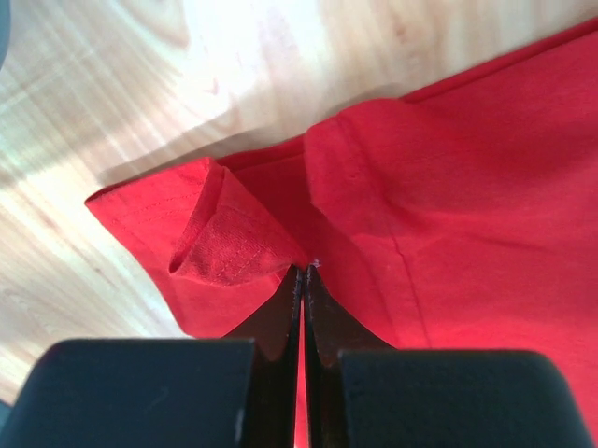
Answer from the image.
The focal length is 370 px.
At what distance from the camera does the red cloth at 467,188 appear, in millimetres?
142 millimetres.
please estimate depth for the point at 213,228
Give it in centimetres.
13.3 centimetres.
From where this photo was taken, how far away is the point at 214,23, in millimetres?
123 millimetres.
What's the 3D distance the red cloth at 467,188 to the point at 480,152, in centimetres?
1.4 centimetres.
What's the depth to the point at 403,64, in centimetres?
12.4 centimetres.
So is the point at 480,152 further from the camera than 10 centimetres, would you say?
Yep.
